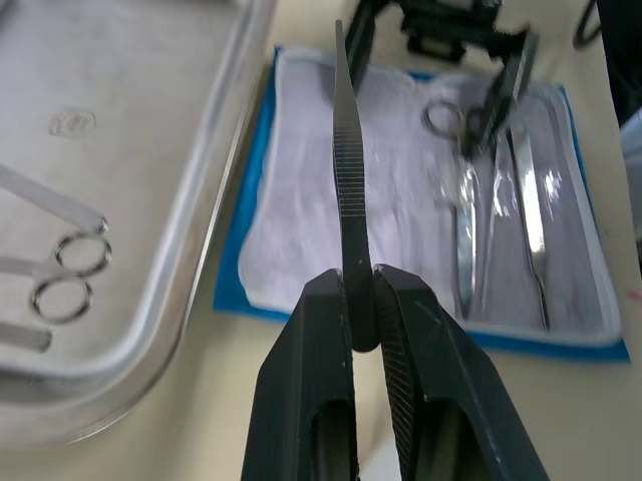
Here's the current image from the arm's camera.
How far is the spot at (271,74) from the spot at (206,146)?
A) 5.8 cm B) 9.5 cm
A
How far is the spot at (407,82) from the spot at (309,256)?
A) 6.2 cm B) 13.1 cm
B
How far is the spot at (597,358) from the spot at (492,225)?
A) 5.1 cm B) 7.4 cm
B
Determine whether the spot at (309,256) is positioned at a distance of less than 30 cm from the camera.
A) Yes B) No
A
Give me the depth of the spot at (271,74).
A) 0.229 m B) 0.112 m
A
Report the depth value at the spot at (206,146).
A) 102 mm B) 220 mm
B
